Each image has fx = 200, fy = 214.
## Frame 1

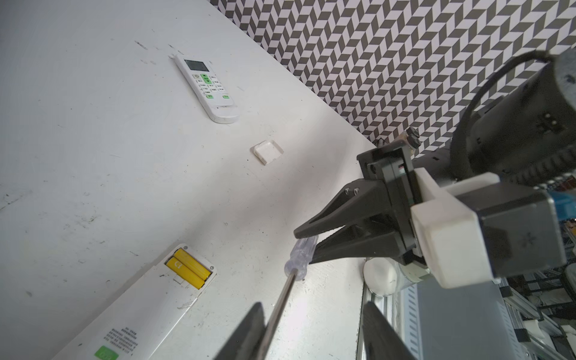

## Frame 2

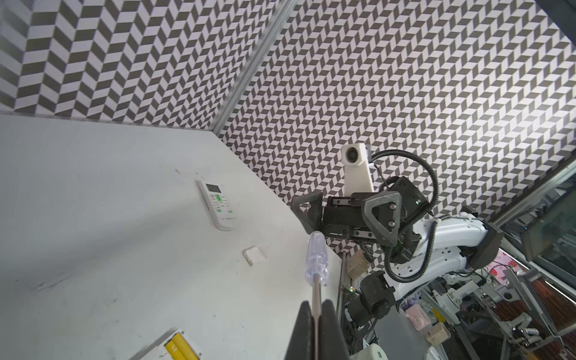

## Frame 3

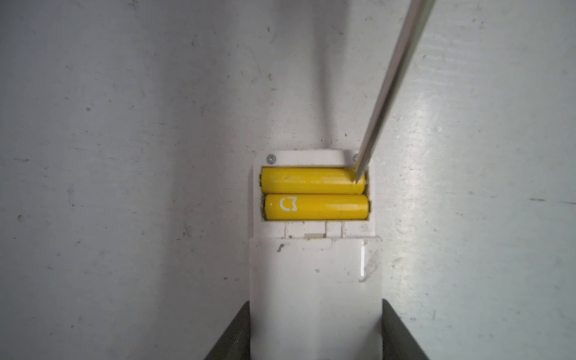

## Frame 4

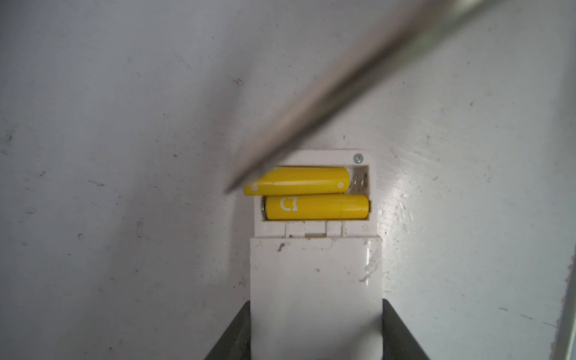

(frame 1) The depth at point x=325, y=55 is 60.7 cm.
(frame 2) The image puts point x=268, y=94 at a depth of 77.8 cm.
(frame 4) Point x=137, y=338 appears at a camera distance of 11.4 cm.
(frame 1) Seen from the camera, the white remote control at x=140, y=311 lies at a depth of 19.5 cm.
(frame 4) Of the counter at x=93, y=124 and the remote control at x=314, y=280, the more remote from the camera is the counter.
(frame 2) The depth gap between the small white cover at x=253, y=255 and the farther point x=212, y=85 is 19.4 cm.
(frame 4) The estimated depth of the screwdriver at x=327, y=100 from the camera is 12.6 cm.
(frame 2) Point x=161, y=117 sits 59.6 cm from the camera.
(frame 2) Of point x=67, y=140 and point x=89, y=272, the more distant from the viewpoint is point x=67, y=140.
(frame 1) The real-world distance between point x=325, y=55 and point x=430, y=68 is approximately 29.7 cm.
